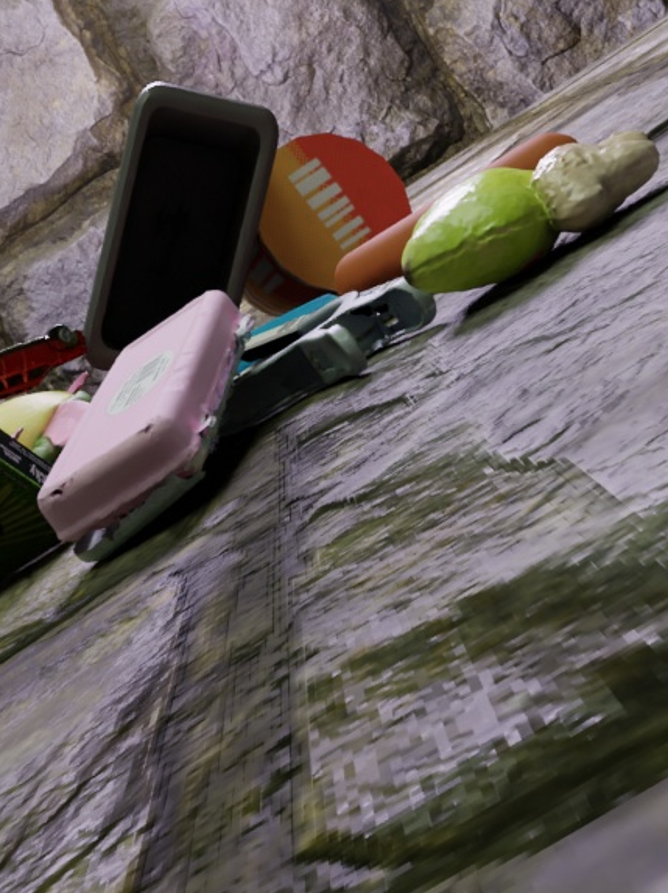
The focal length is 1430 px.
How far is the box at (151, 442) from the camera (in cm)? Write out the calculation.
Edges: (229, 298), (76, 556)
True size ≈ 14.0 cm
Apparent size = √((229 - 76)² + (556 - 298)²) = 300 px
Depth = focal length · true size / apparent size = 1430 · 14.0 / 300 = 66.7 cm
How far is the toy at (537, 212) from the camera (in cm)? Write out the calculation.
Edges: (404, 278), (645, 134)
True size ≈ 12.1 cm
Apparent size = √((645 - 404)² + (278 - 134)²) = 281 px
Depth = focal length · true size / apparent size = 1430 · 12.1 / 281 = 61.6 cm
